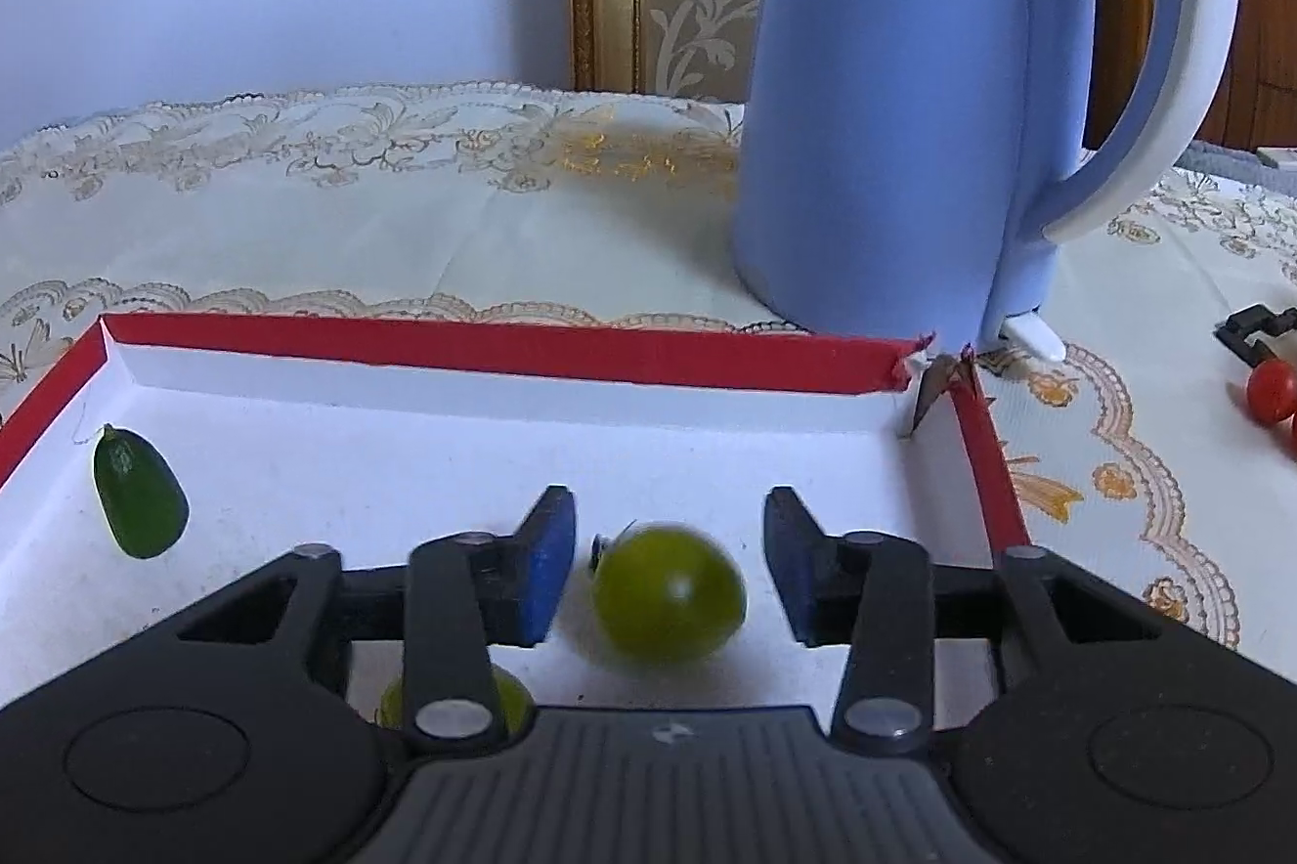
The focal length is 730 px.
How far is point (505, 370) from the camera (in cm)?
22.8
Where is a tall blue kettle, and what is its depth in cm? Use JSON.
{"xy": [933, 69], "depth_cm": 21.8}
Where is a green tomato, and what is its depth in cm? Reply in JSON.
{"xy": [670, 607], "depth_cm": 12.9}
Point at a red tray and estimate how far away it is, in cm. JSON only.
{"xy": [503, 343], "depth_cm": 22.5}
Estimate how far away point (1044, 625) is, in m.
0.067
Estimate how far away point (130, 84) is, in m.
0.765
